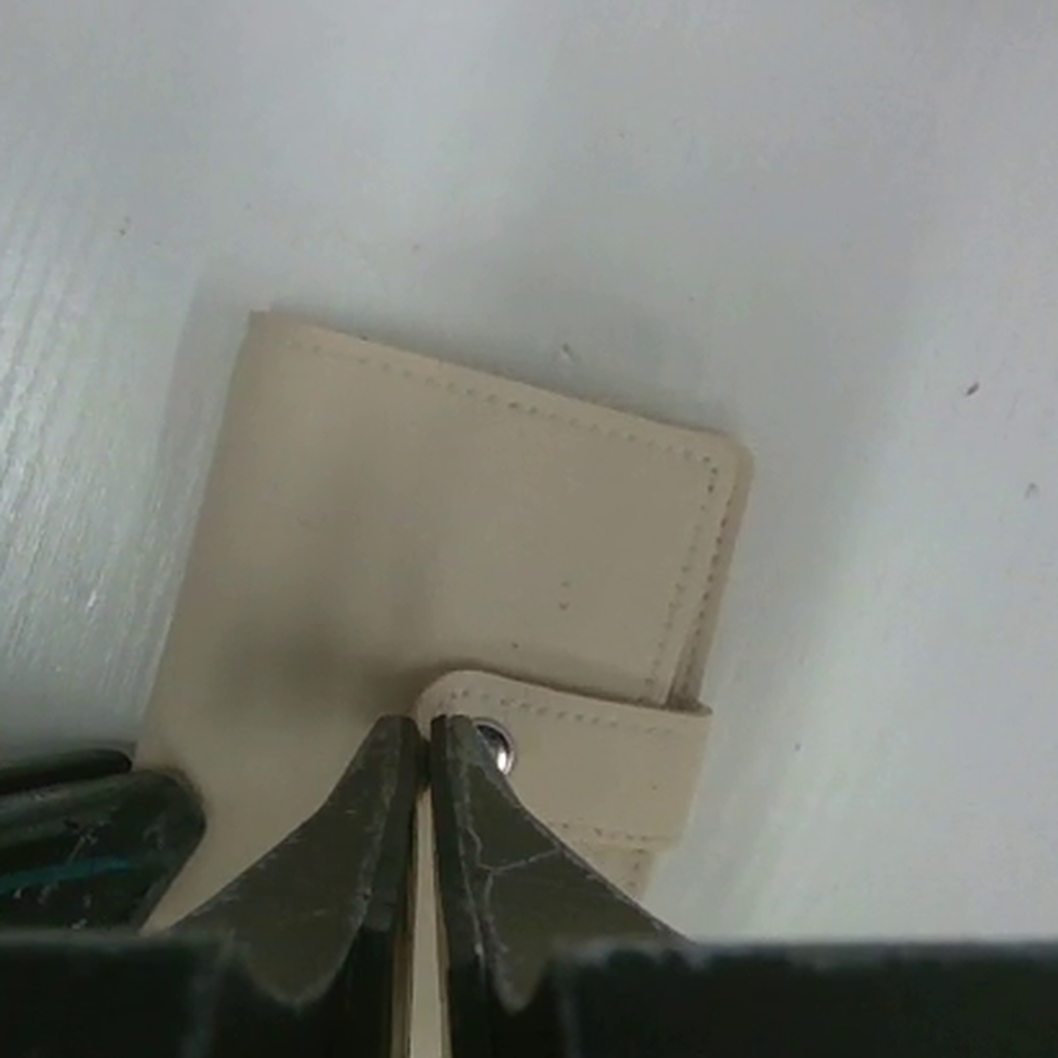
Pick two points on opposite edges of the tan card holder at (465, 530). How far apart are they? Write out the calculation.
Physical size ≈ 8.1 cm
Edges: (176, 608), (703, 745)
Size in pixels = √((703 − 176)² + (745 − 608)²) = 545 px
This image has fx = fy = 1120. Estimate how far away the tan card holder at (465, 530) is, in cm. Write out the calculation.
Depth = focal length × physical size / size in pixels = 1120 × 8.1 / 545 = 16.6 cm
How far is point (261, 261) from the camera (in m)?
0.158
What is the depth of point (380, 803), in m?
0.108
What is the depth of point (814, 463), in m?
0.179
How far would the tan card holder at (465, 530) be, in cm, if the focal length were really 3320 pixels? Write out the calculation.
Depth = focal length × physical size / size in pixels = 3320 × 8.1 / 545 = 49.3 cm
